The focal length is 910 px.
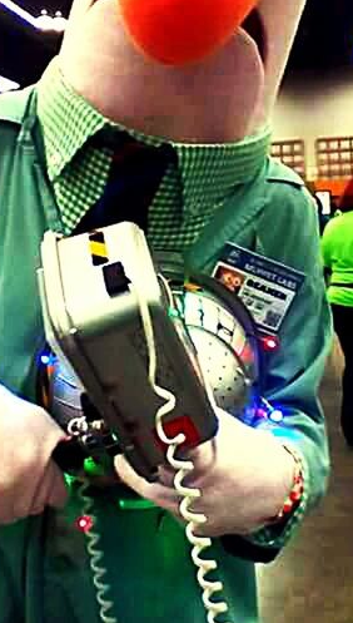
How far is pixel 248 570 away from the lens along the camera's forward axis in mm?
928

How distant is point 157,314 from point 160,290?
1.0 inches

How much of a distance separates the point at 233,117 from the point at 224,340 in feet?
0.66

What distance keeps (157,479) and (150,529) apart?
8.0 inches

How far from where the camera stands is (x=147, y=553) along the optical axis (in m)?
0.86

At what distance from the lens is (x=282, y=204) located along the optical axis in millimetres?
928

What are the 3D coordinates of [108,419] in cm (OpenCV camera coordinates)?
(-5, 7, 61)

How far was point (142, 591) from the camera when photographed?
86 cm

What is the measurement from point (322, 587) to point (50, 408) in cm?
217

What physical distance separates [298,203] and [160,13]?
1.10 feet

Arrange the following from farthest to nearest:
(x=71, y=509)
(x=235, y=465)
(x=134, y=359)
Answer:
(x=71, y=509) → (x=235, y=465) → (x=134, y=359)

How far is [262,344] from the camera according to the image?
0.89 meters

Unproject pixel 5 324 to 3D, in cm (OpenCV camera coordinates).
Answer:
(-15, 1, 83)

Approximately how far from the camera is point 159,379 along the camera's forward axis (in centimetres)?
60

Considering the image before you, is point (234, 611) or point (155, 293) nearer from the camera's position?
point (155, 293)

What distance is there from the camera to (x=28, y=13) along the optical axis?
7.94 metres

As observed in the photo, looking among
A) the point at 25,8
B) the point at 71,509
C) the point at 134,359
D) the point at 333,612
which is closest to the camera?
the point at 134,359

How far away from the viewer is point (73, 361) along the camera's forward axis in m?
0.59

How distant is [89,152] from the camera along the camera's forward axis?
814mm

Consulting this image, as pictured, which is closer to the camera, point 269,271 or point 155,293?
point 155,293

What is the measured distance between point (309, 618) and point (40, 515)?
1.91 metres

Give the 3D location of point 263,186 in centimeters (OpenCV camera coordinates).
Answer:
(9, -13, 92)

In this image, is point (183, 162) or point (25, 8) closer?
point (183, 162)
